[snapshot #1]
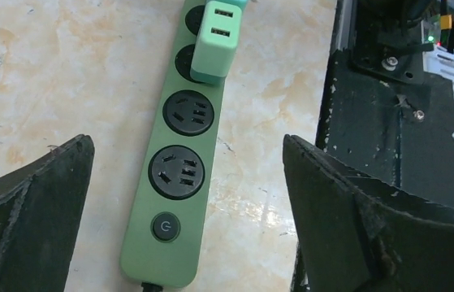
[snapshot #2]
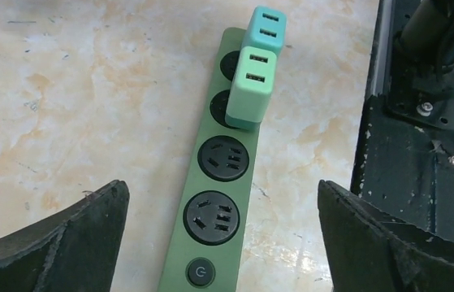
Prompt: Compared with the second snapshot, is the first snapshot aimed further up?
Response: No

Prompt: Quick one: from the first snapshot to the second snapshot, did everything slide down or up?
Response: Down

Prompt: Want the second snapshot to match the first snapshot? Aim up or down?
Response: Down

